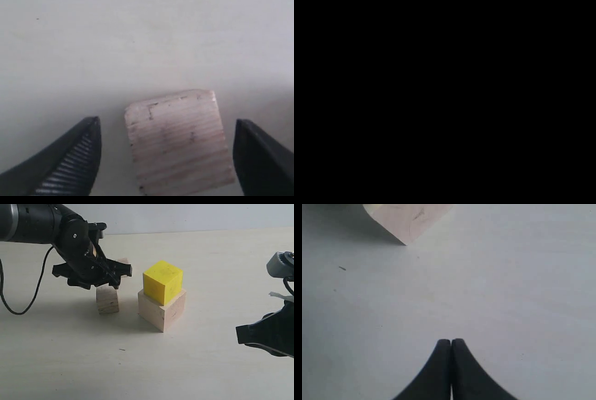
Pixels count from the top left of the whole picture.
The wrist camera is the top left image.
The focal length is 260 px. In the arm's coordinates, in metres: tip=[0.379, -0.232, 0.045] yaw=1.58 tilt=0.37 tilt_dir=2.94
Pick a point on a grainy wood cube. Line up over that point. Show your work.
Grainy wood cube: at (180, 143)
Going straight down, the gripper lands at: (168, 128)
Offset right in the image ~ 0.006 m
Offset up in the image ~ -0.008 m
Image right, in the arm's axes = (cos(yaw), sin(yaw)) = (cos(1.58), sin(1.58)) = (-0.009, 1.000)
Image up, in the arm's axes = (-sin(yaw), cos(yaw)) = (-1.000, -0.009)
Move = offset right * image right + offset up * image up = 0.006 * (-0.009, 1.000) + (-0.008) * (-1.000, -0.009) = (0.008, 0.006) m
Target = tip + move = (0.379, -0.232) + (0.008, 0.006) = (0.387, -0.226) m
Length of the move = sqrt(0.008**2 + 0.006**2) = 0.010 m
Lined up already (within 0.02 m)? 0.010 < 0.02, so yes
